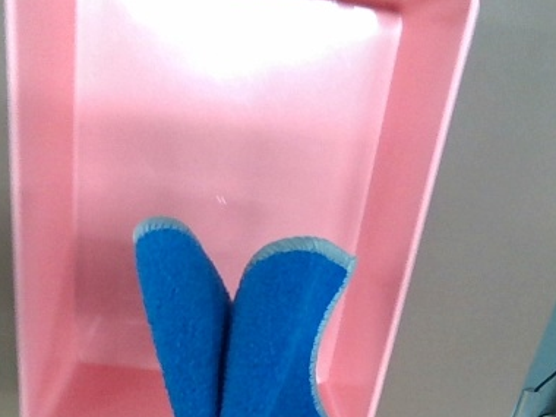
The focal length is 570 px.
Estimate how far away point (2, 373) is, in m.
0.48
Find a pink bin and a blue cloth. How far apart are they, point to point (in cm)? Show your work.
Pink bin: pixel (255, 94), depth ≈ 40.0 cm
Blue cloth: pixel (239, 362), depth ≈ 16.6 cm
Difference in the image plane ≈ 16.2 cm
Depth difference = 40.0 − 16.6 = 23.4 cm
Distance = √(difference in the image plane² + depth difference²) = √(16.2² + 23.4²) = 28.5 cm
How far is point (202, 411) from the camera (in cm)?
16.2
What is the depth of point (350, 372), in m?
0.44
